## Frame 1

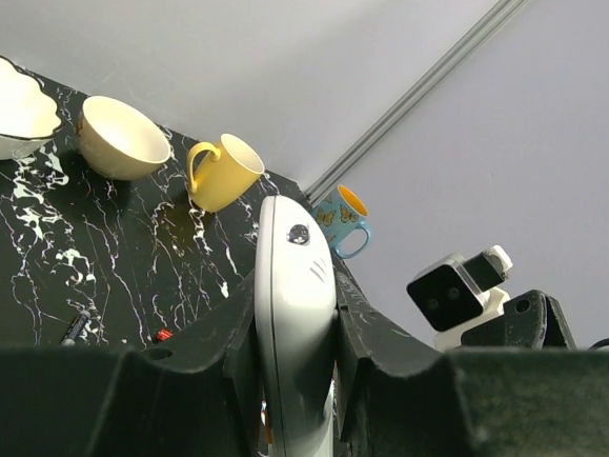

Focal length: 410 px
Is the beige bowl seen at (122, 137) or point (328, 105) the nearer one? beige bowl seen at (122, 137)
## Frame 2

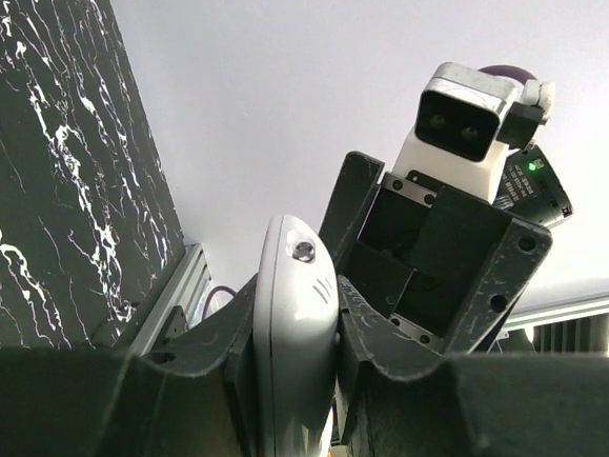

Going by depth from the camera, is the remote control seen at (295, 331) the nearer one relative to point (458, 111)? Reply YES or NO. YES
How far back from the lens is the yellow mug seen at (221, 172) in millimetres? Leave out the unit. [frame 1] 584
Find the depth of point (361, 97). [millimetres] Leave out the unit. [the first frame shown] 876
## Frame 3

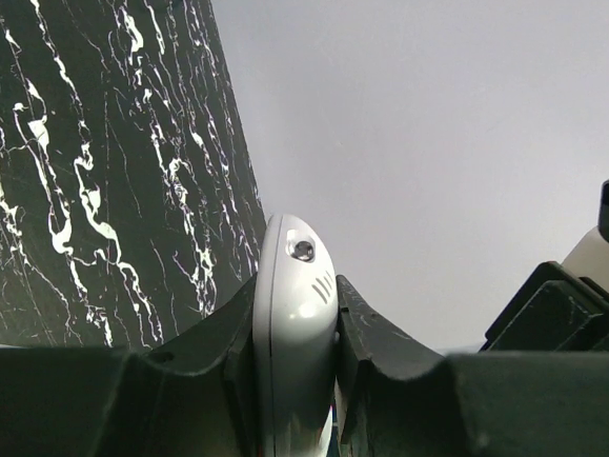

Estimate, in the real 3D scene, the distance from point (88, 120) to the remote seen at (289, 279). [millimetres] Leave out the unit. 309
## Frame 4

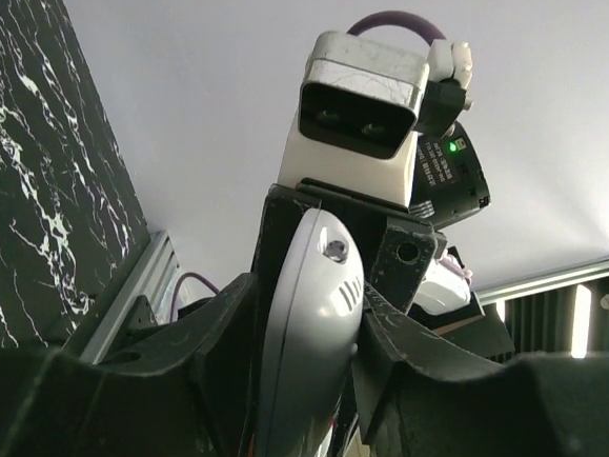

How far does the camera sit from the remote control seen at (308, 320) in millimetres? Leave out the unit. 91
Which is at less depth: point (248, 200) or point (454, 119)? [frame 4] point (454, 119)
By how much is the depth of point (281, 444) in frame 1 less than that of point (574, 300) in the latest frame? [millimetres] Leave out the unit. 2683
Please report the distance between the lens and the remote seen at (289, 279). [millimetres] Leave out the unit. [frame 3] 93
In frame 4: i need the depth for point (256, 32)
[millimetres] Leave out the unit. 649
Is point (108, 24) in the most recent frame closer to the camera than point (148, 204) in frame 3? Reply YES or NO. NO
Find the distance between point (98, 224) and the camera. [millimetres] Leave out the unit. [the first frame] 453
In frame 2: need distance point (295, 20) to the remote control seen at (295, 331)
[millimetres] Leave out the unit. 670
